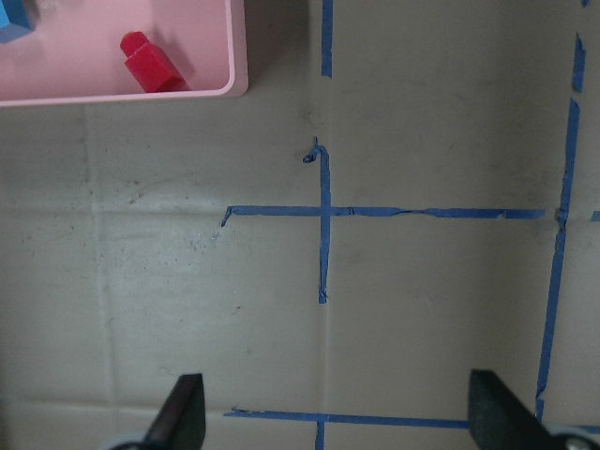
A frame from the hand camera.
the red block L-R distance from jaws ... left: 15.6 cm
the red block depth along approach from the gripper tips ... 26.9 cm
